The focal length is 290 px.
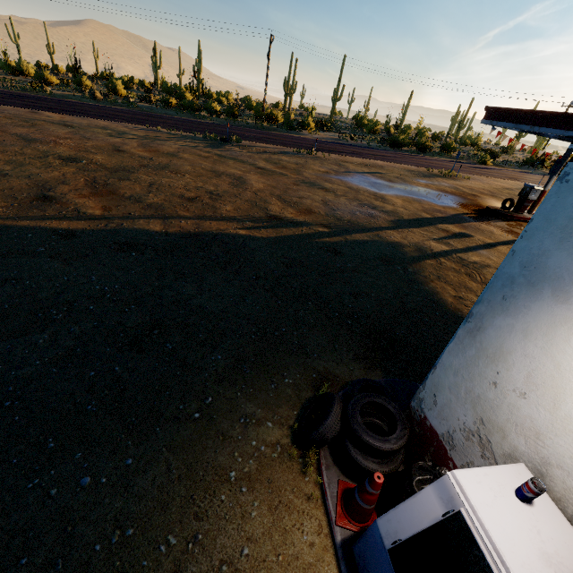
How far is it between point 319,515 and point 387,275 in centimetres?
611

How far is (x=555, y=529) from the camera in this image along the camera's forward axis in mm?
1771

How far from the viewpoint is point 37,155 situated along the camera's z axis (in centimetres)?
1205

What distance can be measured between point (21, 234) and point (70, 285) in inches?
112

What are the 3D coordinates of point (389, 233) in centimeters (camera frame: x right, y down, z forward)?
(379, -197, 1059)

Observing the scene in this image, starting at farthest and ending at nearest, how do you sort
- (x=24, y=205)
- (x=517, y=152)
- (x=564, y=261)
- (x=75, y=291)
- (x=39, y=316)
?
(x=517, y=152), (x=24, y=205), (x=75, y=291), (x=39, y=316), (x=564, y=261)

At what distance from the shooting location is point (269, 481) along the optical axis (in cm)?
321

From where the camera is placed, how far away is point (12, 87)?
26.4 m

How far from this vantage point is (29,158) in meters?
11.7

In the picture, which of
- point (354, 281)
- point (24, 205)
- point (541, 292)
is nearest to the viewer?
point (541, 292)

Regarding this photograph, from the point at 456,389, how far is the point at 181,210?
9202mm

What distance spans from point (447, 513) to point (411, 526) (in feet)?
1.16

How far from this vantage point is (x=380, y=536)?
7.45ft

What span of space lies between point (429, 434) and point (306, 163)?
1860 centimetres

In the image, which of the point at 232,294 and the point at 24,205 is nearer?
the point at 232,294

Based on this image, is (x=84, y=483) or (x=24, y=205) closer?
(x=84, y=483)

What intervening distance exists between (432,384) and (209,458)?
265 cm

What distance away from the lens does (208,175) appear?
43.9 ft

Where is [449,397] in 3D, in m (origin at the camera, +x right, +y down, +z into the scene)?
(1.61, 1.09, 2.82)

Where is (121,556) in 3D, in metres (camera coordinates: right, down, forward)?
(-1.49, 2.43, 2.58)

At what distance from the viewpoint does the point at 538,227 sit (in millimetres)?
2107

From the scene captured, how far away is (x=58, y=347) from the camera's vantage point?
14.4 feet

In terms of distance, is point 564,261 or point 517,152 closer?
point 564,261
